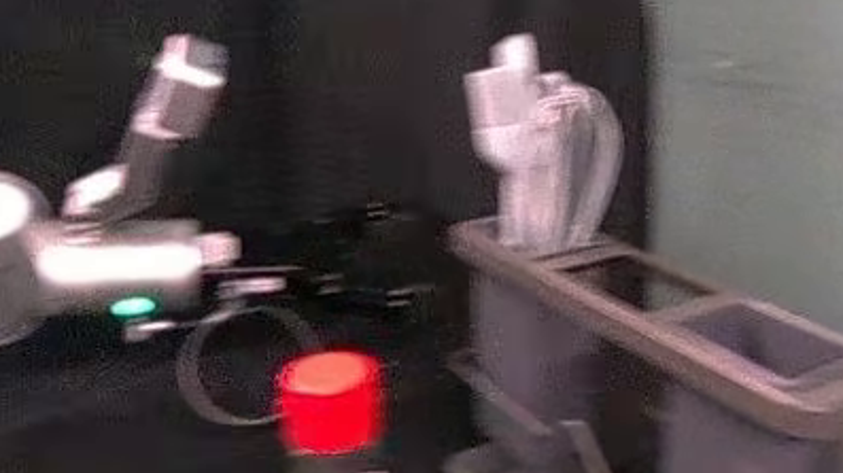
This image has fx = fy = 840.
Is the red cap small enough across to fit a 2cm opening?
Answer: No
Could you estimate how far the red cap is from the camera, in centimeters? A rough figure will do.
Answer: 26cm
